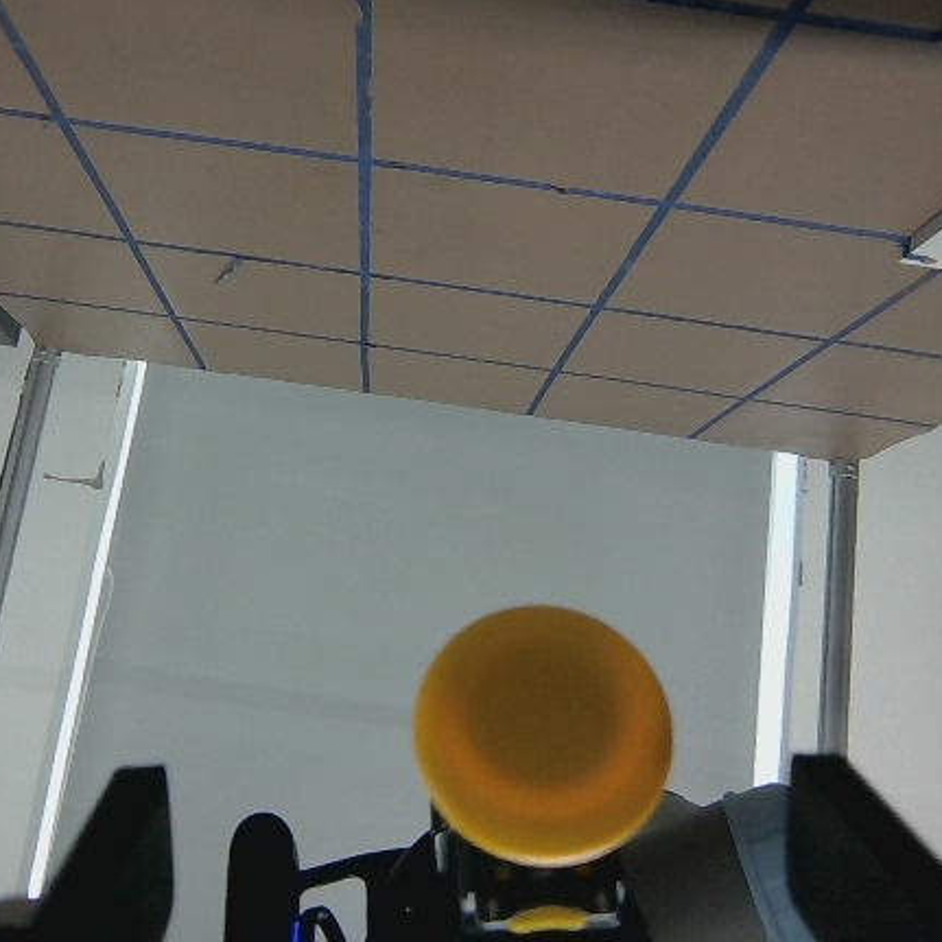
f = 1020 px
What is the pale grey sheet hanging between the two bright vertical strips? It looks like a window blind pulled down, with light coming in at its sides.
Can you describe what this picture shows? A round yellow-orange object is seen close up in front of dark equipment, with a pale grey blind-like panel behind it and a brown surface marked with a blue grid above.
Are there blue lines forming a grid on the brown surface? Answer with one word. Yes
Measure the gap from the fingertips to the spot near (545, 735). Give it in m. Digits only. 0.016
